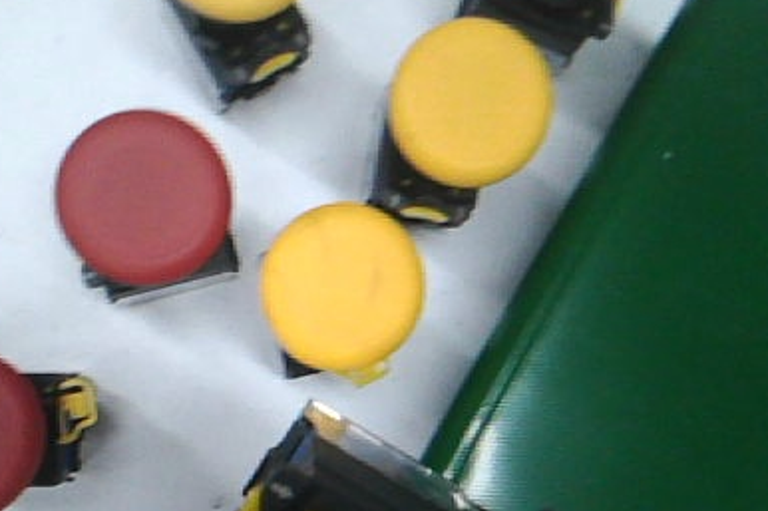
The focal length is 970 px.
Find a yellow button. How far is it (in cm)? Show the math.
Position in the image: (470, 102)
Opposite edges: (411, 162), (530, 43)
Size in the image = √((530 - 411)² + (162 - 43)²) = 168 px
Real size ≈ 3.9 cm
Distance = focal length · real size / size in the image = 970 · 3.9 / 168 = 22.5 cm
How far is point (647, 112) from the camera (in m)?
0.24
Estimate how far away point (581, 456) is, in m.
0.23
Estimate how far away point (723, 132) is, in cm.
24.0
